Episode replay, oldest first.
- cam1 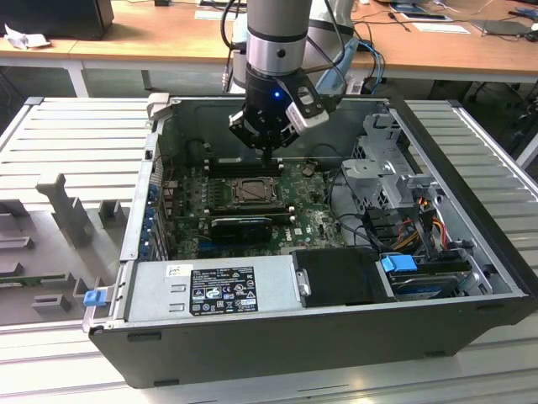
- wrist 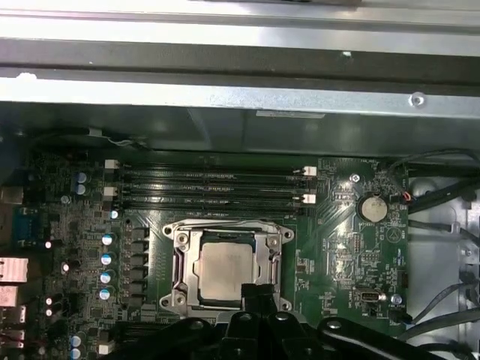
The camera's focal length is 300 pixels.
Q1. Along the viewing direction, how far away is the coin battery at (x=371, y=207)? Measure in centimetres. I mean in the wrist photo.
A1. The coin battery at (x=371, y=207) sits about 23.0 centimetres away.

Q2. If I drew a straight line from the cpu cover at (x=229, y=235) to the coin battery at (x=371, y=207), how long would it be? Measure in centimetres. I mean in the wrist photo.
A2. I get 11.3 centimetres.

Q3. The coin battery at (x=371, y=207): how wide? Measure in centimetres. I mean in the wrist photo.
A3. Just about 2.3 centimetres.

